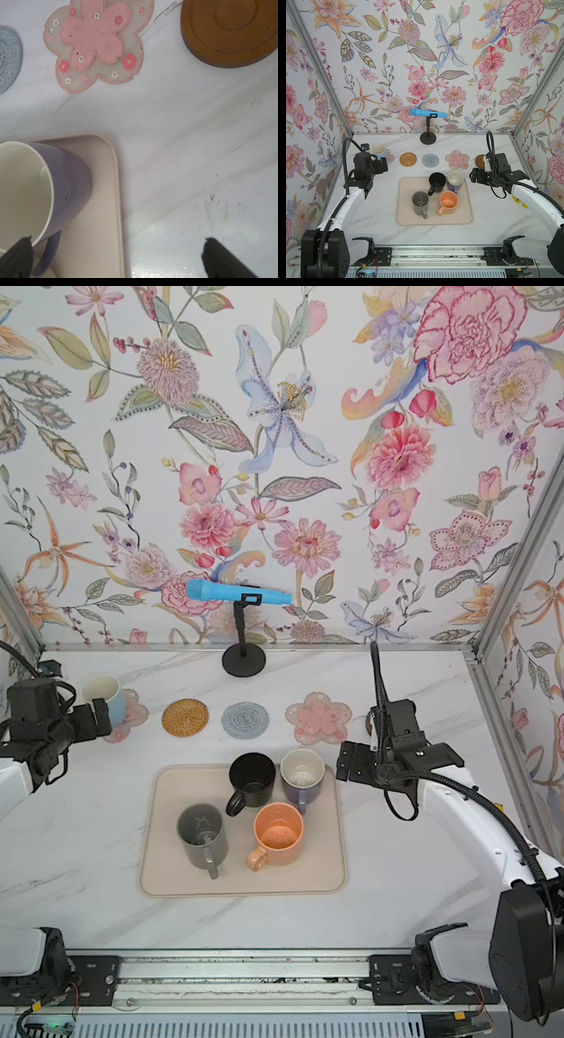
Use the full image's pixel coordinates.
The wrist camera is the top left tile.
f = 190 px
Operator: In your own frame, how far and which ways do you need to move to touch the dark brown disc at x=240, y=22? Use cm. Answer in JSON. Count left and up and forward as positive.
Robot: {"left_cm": -13.0, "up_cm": 10.2, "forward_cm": 16.3}
